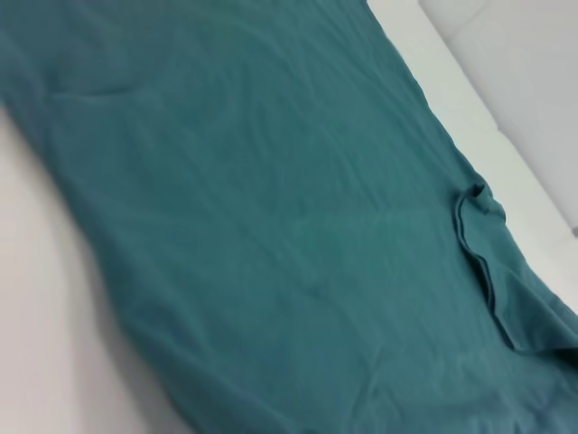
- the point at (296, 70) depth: 44 centimeters
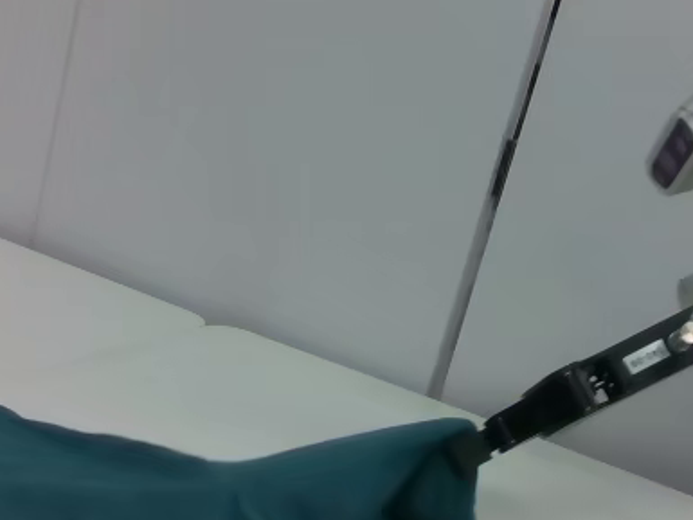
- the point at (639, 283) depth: 78 centimeters
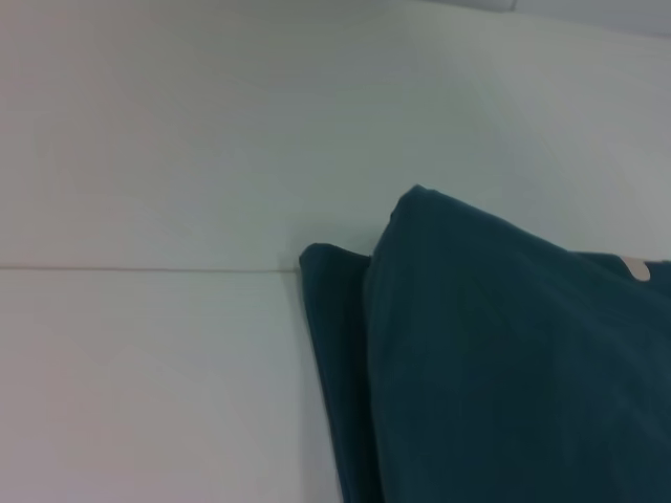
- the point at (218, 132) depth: 45 centimeters
